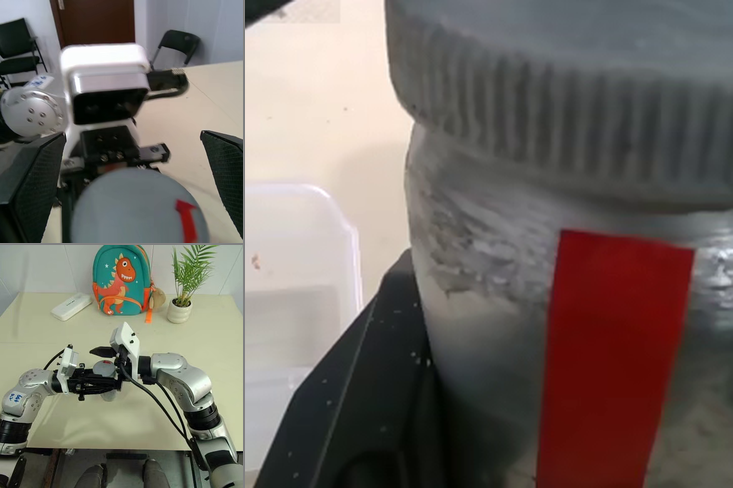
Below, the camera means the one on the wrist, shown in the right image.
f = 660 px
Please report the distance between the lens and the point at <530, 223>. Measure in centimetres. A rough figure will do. about 5 cm
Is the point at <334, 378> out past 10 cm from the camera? no
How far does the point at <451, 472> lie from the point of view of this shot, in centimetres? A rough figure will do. about 7 cm
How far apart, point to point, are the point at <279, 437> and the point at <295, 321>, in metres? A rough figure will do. about 0.22 m
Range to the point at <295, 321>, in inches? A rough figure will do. about 11 in
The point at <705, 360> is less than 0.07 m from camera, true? yes
